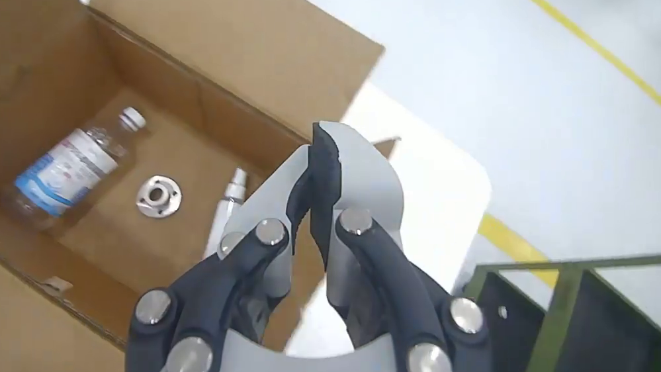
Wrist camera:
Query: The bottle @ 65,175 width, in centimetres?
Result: 6 cm
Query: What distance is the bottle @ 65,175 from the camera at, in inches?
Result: 14 in
